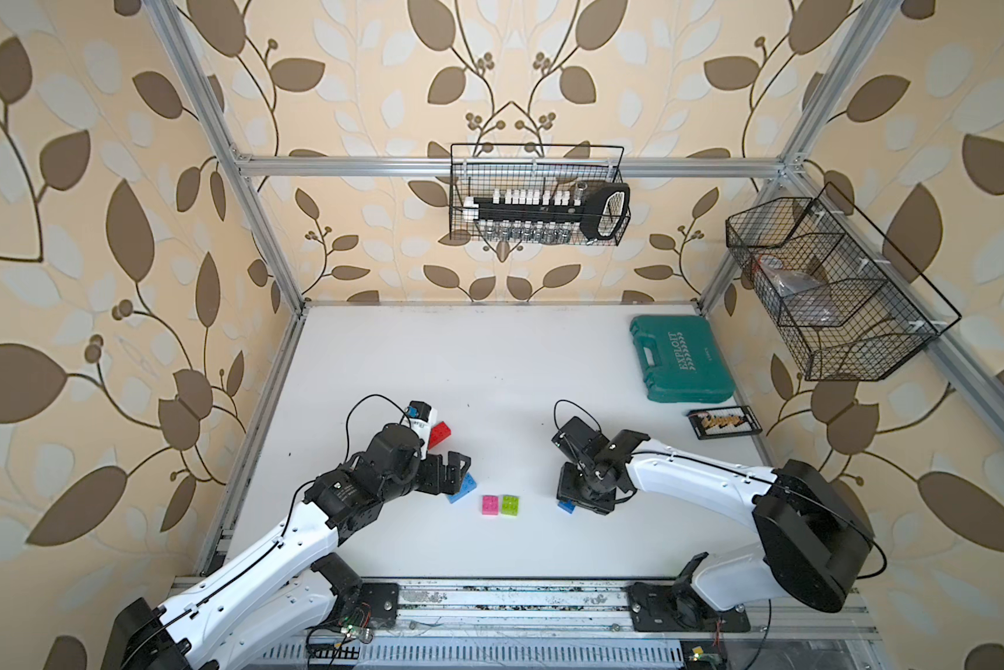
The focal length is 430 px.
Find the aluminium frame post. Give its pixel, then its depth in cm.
(869, 25), 72.3 cm
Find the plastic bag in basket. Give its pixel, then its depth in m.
(806, 299), 0.713 m
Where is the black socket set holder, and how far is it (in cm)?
(596, 210), 84.4 cm
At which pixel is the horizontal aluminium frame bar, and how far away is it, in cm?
(237, 168), 93.4 cm
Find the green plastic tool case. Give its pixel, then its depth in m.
(681, 357), 1.044 m
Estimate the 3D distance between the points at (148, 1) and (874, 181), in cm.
126.9
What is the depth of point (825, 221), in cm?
79.8
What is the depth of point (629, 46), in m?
0.775
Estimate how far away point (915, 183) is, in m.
0.671
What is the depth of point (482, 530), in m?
0.856
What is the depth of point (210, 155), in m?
0.893
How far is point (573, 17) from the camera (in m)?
0.745
